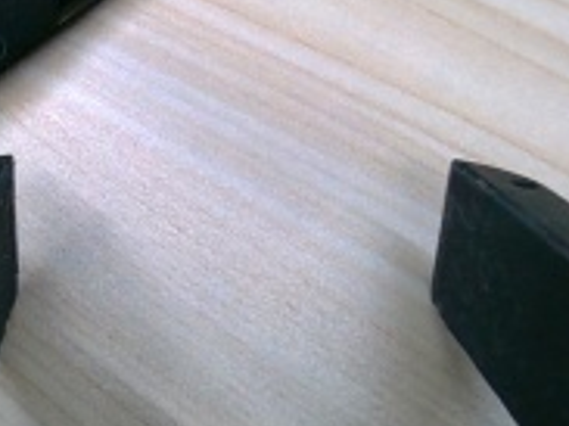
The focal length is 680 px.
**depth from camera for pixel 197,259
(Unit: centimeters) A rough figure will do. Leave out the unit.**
11

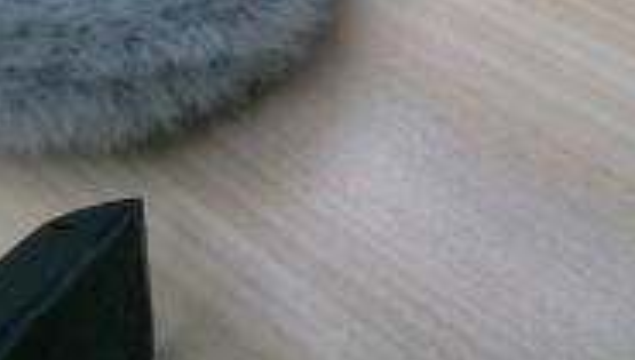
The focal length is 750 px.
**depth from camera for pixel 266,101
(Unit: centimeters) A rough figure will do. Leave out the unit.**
12

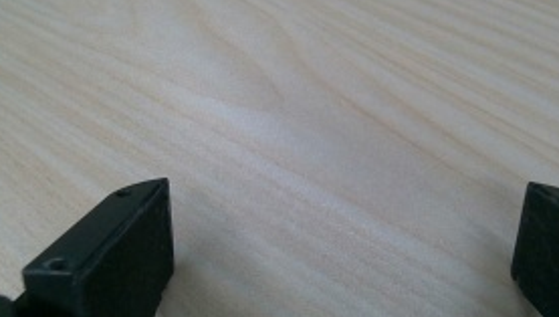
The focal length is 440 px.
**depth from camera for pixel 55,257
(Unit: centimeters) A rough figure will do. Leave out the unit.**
6

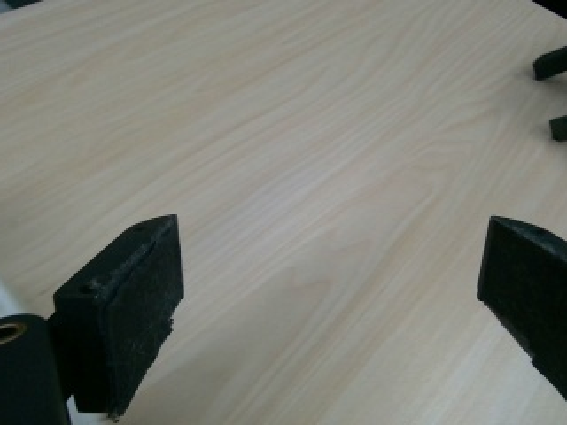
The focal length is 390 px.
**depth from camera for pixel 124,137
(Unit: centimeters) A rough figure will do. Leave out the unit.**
28

